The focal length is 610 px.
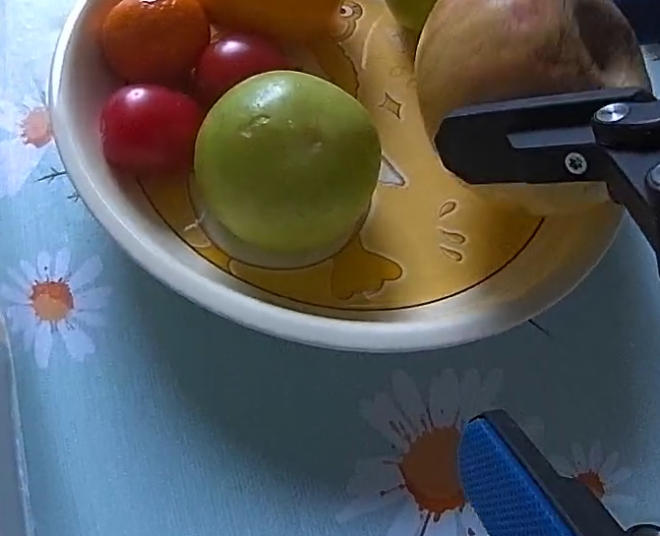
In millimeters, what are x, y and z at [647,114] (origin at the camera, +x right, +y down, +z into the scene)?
(63, -28, 103)

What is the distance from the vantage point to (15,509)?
125mm

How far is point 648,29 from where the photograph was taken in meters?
0.161

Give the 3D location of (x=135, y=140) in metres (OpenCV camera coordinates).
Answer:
(-0.057, -0.038, 0.170)

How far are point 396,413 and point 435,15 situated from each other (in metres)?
0.112

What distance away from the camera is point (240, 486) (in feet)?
0.530

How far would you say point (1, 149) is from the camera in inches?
7.66

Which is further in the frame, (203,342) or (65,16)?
(65,16)

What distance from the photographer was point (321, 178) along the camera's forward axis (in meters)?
0.151

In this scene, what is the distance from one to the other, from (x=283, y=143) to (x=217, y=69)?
53mm

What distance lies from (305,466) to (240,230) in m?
0.069

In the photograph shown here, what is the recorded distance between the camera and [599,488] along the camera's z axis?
173 millimetres

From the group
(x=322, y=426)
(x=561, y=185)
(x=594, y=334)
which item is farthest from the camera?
(x=594, y=334)

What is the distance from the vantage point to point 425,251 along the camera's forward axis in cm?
19.2

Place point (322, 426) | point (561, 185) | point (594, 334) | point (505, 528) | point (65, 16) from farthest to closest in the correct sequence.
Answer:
point (65, 16)
point (594, 334)
point (322, 426)
point (561, 185)
point (505, 528)

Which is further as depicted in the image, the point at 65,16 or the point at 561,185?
the point at 65,16

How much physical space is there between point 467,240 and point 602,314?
0.189 feet

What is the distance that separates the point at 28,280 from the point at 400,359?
0.120 m

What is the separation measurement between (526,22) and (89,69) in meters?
0.136

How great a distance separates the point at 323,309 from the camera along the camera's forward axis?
0.175 m

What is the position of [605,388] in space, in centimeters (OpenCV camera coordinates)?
(9.4, 4.1, 18.7)

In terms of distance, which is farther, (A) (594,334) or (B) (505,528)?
(A) (594,334)

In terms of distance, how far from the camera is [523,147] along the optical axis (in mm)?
125
